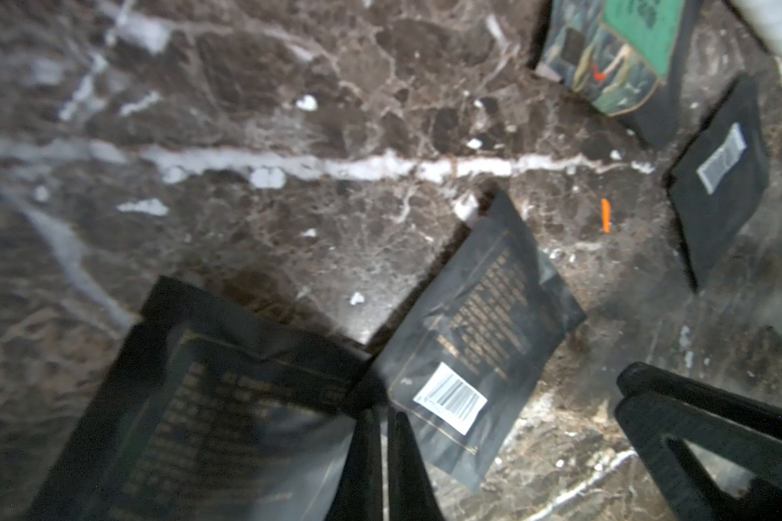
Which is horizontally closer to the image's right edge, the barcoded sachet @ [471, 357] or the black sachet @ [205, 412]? The barcoded sachet.
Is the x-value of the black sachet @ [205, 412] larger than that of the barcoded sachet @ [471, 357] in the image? No.
